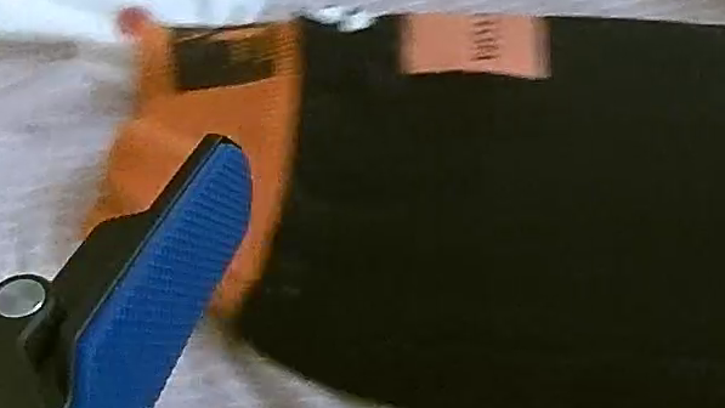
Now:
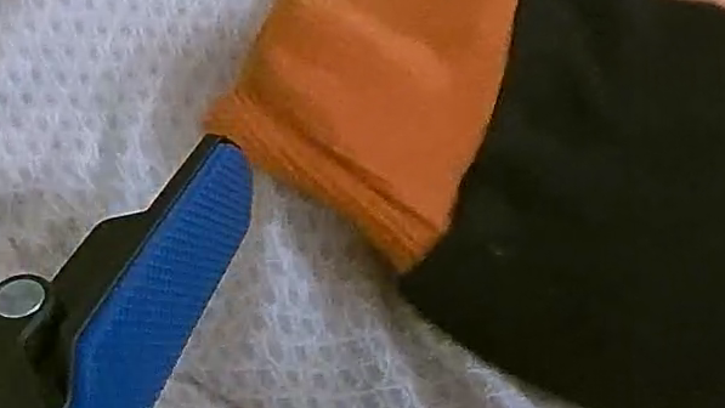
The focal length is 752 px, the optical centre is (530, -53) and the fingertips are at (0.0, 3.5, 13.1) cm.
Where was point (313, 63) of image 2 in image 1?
[147, 178]
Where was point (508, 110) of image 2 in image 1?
[296, 188]
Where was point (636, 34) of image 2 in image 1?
[398, 109]
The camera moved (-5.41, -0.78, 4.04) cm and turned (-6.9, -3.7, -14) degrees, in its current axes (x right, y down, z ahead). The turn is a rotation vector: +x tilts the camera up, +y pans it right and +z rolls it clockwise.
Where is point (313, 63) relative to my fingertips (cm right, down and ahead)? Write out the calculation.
In image 1: (147, 178)
Lens distortion: too large to triangulate
Depth by eye: about 13.6 cm
Right of the camera: about -4.1 cm
Down from the camera: about 2.2 cm
Offset = (right, down, depth) - fingertips = (-4.1, 2.2, 13.6) - (0.0, 3.5, 13.1) = (-4.1, -1.3, 0.5) cm
Between the fingers? maybe
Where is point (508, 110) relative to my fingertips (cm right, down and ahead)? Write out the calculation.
In image 1: (296, 188)
Lens distortion: too large to triangulate
Depth by eye: about 14.6 cm
Right of the camera = (x - centre x) * depth / focal length = (508 - 530) * 14.6 / 752 = -0.4 cm
Down from the camera = (y - centre y) * depth / focal length = (110 - (-53)) * 14.6 / 752 = 3.2 cm
Offset = (right, down, depth) - fingertips = (-0.4, 3.2, 14.6) - (0.0, 3.5, 13.1) = (-0.4, -0.3, 1.5) cm
Between the fingers? no
